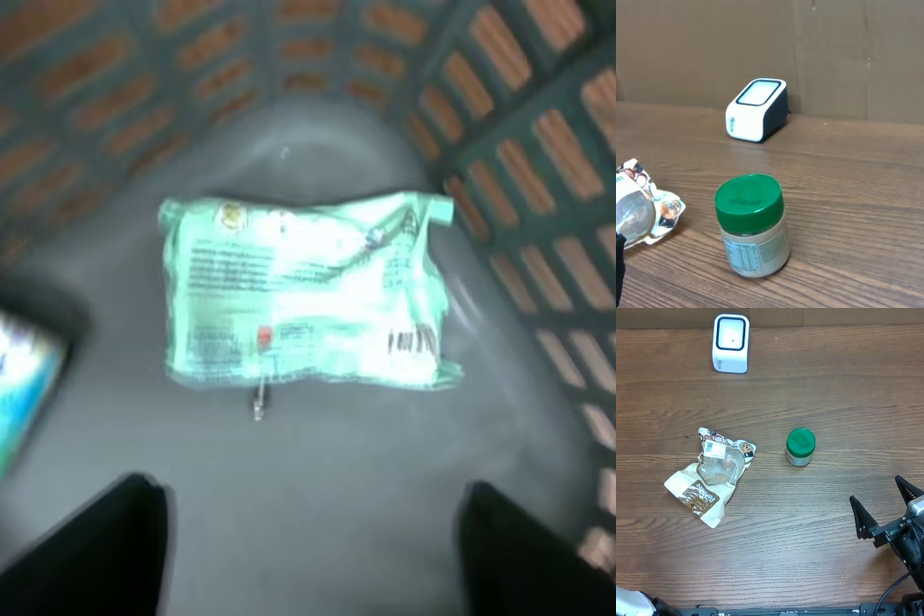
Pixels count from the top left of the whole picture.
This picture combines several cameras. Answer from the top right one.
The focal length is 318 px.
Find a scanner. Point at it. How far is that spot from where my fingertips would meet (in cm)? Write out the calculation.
Where the fingertips would meet: pixel (789, 247), depth ≈ 9.5 cm
Scanner: pixel (757, 110), depth ≈ 58.5 cm
Ahead = object depth - fingertip depth = 58.5 - 9.5 = 49.0 cm
Right of the fingertips ≈ -6.0 cm
Down from the fingertips ≈ -7.1 cm
Total distance = sqrt(ahead^2 + right^2 + down^2) = sqrt(49.0^2 + (-6.0)^2 + (-7.1)^2) = 49.9 cm
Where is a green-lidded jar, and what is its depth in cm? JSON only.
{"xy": [751, 225], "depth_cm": 28.7}
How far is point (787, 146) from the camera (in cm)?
57.7
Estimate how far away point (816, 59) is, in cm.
64.3
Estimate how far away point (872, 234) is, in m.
0.36
